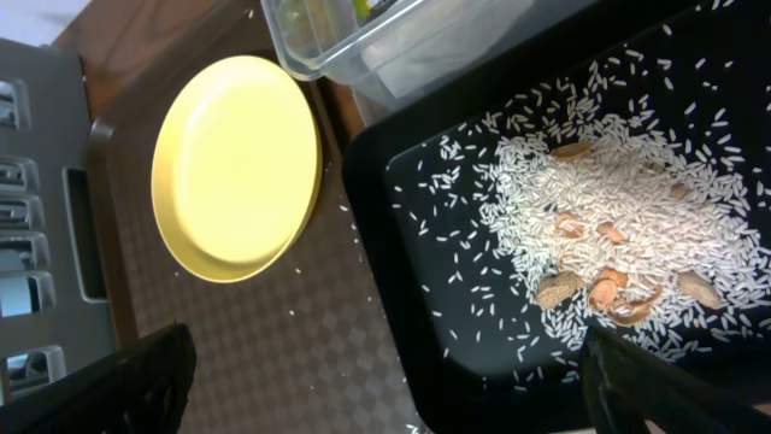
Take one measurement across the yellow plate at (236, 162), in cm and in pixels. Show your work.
Actual span ≈ 18.1 cm
Edges: (236, 57), (236, 280)
Apparent span = 280 − 57 = 223 px
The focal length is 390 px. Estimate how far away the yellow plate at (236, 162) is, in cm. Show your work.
Distance from the camera = focal length × actual span / apparent span = 390 × 18.1 / 223 = 31.7 cm
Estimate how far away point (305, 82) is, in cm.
30.1
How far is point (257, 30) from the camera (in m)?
0.334
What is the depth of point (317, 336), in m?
0.291
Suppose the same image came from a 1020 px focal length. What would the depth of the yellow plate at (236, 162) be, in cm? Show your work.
Distance from the camera = focal length × actual span / apparent span = 1020 × 18.1 / 223 = 82.8 cm
